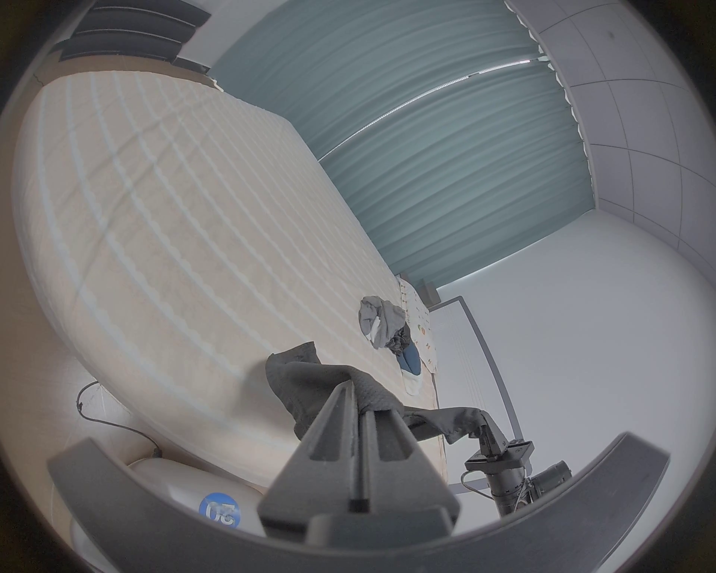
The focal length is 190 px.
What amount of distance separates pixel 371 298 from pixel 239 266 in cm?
54.5

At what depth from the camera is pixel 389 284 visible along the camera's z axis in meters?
1.363

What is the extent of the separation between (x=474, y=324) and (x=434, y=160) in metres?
1.373

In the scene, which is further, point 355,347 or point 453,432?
point 355,347

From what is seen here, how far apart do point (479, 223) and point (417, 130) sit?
3.277 feet

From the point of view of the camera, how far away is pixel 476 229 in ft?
5.313

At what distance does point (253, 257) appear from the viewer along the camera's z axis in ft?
1.290

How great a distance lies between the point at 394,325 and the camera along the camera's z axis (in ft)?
2.466

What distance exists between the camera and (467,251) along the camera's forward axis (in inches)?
69.01

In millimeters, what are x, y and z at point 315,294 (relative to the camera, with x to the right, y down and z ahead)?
(-118, 23, 542)

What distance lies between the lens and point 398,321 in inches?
30.67

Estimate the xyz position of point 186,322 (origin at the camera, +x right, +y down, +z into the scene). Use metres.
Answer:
(-0.248, 0.053, 0.223)

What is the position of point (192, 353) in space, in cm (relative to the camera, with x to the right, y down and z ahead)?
(-23.2, 9.5, 21.3)

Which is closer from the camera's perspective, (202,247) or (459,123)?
(202,247)

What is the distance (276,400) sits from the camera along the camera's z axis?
297 mm

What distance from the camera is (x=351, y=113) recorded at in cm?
123.4

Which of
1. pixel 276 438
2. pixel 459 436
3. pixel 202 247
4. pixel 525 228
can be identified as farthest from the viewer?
pixel 525 228

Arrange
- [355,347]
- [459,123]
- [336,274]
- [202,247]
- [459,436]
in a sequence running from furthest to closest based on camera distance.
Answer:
[459,123], [336,274], [355,347], [202,247], [459,436]

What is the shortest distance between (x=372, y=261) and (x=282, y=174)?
2.397 feet

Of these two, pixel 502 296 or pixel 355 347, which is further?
pixel 502 296

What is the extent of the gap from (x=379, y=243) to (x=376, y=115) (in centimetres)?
112.6

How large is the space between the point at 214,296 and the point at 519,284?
6.466 feet

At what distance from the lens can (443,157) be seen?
52.61 inches
